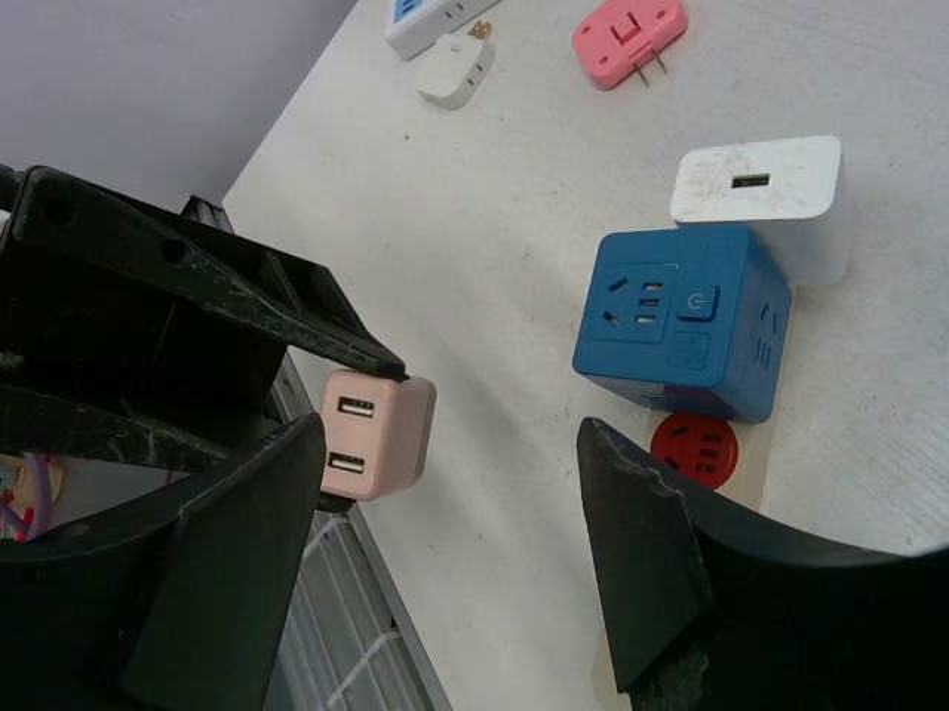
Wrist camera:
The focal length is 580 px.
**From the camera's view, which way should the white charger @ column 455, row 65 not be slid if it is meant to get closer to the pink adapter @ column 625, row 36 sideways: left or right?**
Left.

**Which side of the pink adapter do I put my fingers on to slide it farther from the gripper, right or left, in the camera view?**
Left.

